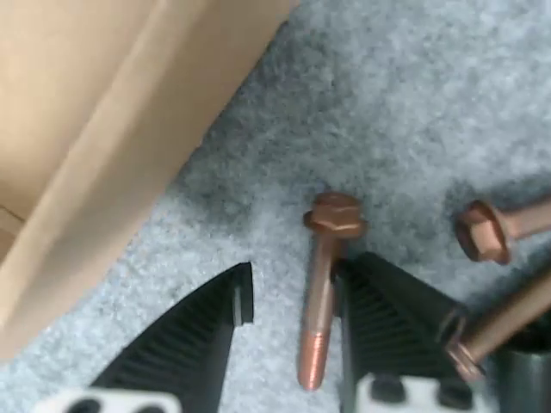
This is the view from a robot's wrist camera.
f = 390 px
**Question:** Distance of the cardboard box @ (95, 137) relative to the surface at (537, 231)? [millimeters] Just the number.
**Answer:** 123

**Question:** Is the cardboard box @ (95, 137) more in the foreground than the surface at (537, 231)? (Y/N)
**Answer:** Y

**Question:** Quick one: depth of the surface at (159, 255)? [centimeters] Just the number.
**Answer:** 14.4

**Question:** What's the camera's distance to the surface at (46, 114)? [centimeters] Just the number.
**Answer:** 13.1

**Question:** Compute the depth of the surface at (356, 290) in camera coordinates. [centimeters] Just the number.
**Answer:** 10.9

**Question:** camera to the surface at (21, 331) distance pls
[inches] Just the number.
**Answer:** 3.7

